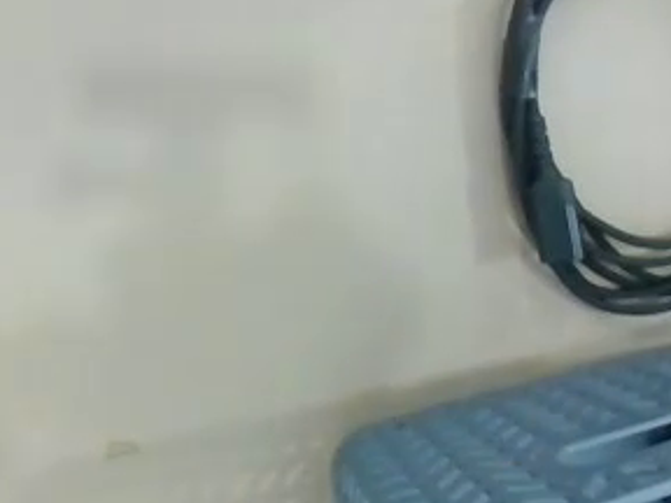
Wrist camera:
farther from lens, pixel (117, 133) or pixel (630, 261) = pixel (630, 261)
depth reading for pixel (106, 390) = 27.3 cm
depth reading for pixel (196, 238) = 27.6 cm
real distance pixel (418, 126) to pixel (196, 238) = 8.9 cm
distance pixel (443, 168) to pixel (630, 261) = 8.1 cm
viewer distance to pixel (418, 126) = 30.1 cm
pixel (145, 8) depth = 26.2 cm
